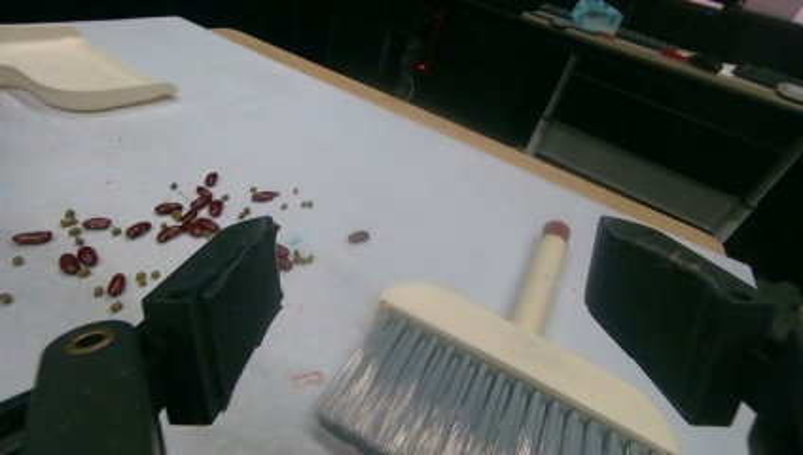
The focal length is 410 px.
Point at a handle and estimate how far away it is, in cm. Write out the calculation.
Location: (542, 277)
Opposite edges: (526, 271), (557, 280)
Apparent span = sqrt((557 - 526)^2 + (280 - 271)^2) = 32 px
Physical span ≈ 2.2 cm
Depth = focal length * physical span / apparent span = 410 * 2.2 / 32 = 28.2 cm
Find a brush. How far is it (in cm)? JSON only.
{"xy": [455, 383], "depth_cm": 20.1}
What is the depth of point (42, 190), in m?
0.264
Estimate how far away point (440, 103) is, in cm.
185.8
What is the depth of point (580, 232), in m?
0.378
